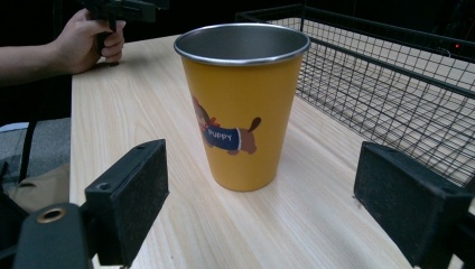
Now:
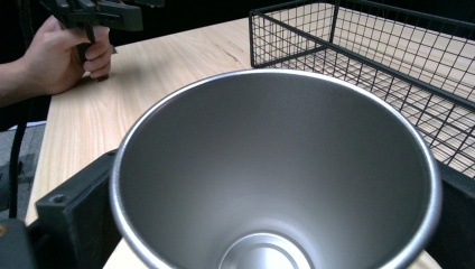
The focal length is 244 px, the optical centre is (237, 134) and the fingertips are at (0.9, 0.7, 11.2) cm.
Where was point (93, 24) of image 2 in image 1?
[117, 15]
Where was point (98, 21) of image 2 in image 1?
[122, 13]
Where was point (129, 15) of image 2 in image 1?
[146, 9]
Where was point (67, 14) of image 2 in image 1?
[101, 5]
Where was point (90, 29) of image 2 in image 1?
[113, 20]
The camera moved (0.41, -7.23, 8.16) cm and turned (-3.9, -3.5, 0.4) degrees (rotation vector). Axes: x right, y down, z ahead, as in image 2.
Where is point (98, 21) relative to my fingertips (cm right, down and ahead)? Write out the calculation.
In image 1: (122, 13)
Lens distortion: small
With the camera's turn undone = (122, 13) rotated by (3.9, 3.5, -0.4) degrees = (135, -4)
Parallax in x = 135 - 98 = 37 px
Pixels from centre = 135 - 237 = -102 px
Depth = (focal length * move right - pixels from centre * move ahead) / parallax = (244 * 0.41 - (-102) * 8.16) / 37 = (100.04 - (-832.32)) / 37 = 932.36 / 37 = 25.2 cm
Right of the camera = (x - centre x) * depth / focal length = (98 - 237) * 25.2 / 244 = -14.4 cm
Down from the camera = (y - centre y) * depth / focal length = (21 - 134) * 25.2 / 244 = -11.7 cm
Offset = (right, down, depth) - fingertips = (-14.4, -11.7, 25.2) - (0.9, 0.7, 11.2) = (-15.3, -12.4, 14.0) cm
Would closing now pinch that exact spot? no
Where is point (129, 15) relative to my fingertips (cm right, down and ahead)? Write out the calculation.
In image 1: (146, 9)
Lens distortion: small
With the camera's turn undone = (146, 9) rotated by (3.9, 3.5, -0.4) degrees = (159, -9)
Parallax in x = 159 - 129 = 30 px
Pixels from centre = 159 - 237 = -78 px
Depth = (focal length * move right - pixels from centre * move ahead) / parallax = (244 * 0.41 - (-78) * 8.16) / 30 = (100.04 - (-636.48)) / 30 = 736.52 / 30 = 24.6 cm
Right of the camera ~ -10.9 cm
Down from the camera ~ -12.1 cm
Offset = (right, down, depth) - fingertips = (-10.9, -12.1, 24.6) - (0.9, 0.7, 11.2) = (-11.8, -12.8, 13.4) cm
Would closing now pinch that exact spot? no
